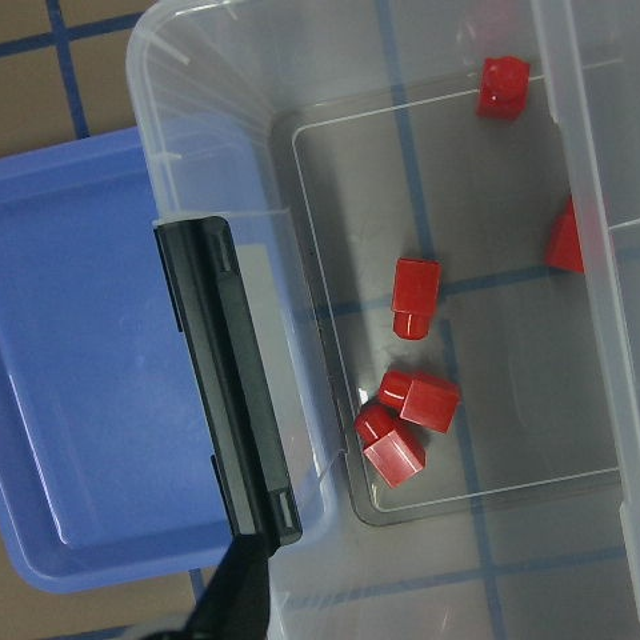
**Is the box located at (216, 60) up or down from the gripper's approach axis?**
up

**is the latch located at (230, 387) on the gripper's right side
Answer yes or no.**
no

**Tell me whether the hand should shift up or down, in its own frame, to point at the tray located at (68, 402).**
down

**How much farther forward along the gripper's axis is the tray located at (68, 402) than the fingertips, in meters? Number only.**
0.322

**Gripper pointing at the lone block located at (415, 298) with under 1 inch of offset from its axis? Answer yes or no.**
no

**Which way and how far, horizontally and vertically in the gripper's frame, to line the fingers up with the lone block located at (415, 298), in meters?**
left by 0.007, up by 0.044

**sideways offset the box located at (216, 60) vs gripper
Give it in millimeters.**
left by 115

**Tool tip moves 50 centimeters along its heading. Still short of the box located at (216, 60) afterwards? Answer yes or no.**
no

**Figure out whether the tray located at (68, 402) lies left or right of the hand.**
left

